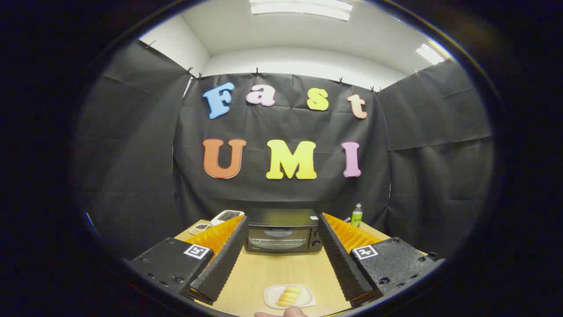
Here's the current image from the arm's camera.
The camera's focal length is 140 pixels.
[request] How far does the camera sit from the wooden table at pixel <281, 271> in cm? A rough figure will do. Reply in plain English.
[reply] The camera is 38 centimetres from the wooden table at pixel <281, 271>.
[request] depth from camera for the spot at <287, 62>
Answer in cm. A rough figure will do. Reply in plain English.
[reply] Roughly 114 centimetres from the viewpoint.
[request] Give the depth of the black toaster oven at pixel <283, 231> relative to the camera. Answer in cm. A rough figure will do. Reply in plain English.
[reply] That's 46 centimetres.
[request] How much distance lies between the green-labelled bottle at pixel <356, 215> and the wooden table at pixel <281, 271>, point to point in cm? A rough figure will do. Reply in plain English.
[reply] The distance is about 50 centimetres.
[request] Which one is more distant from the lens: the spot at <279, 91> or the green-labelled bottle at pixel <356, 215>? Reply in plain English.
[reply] The spot at <279, 91>, by depth.
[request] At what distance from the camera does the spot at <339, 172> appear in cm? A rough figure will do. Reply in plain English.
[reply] About 96 centimetres from the camera.
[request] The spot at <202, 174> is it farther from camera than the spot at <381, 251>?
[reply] Yep.
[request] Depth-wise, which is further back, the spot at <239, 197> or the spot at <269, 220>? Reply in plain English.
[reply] The spot at <239, 197> is more distant.
